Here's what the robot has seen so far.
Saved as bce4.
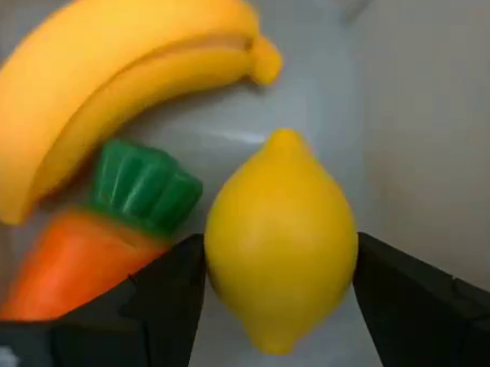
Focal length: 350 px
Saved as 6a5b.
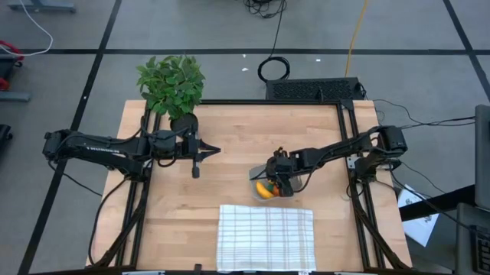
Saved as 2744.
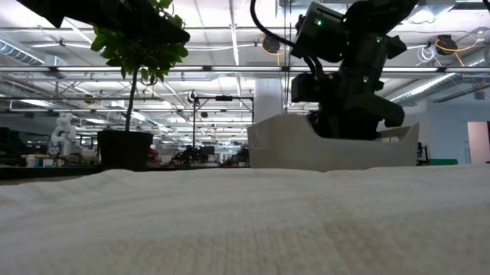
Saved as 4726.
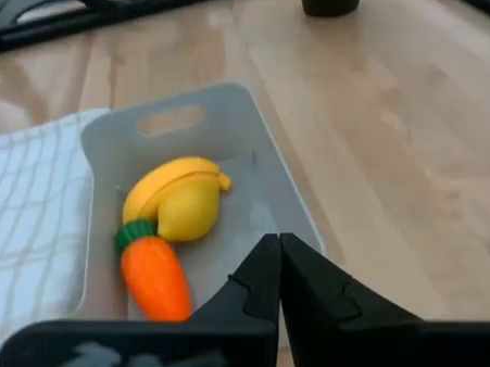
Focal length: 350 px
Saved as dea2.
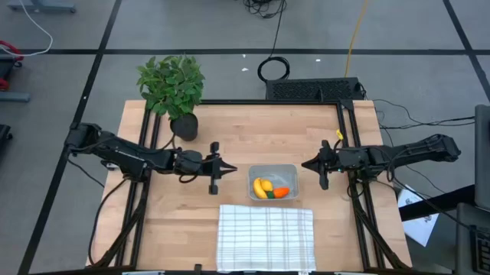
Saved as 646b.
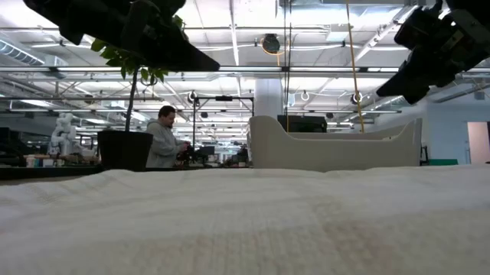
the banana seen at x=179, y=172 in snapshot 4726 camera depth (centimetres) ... 28.4
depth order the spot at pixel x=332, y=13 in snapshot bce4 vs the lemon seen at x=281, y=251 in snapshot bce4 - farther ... spot at pixel x=332, y=13 in snapshot bce4
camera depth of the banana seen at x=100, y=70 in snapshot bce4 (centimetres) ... 8.9
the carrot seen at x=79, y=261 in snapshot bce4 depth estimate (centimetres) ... 8.7
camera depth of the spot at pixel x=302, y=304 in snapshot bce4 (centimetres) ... 8.1
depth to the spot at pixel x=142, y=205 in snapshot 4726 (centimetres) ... 26.7
